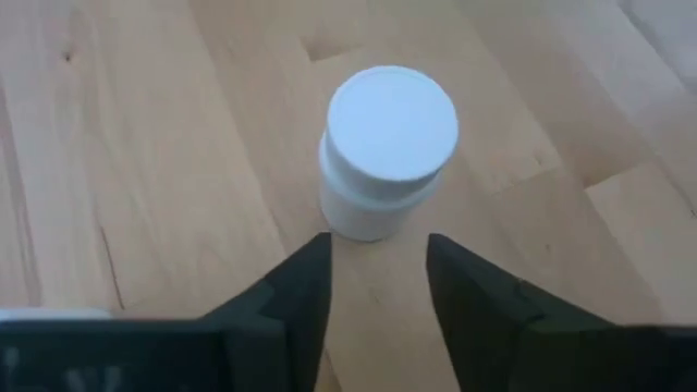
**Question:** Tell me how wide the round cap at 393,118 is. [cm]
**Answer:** about 3.4 centimeters

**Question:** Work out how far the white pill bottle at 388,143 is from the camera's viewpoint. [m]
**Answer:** about 0.091 meters

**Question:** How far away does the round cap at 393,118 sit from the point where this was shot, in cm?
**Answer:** about 9.4 centimeters

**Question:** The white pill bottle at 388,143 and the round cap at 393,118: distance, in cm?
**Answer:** about 0.8 centimeters

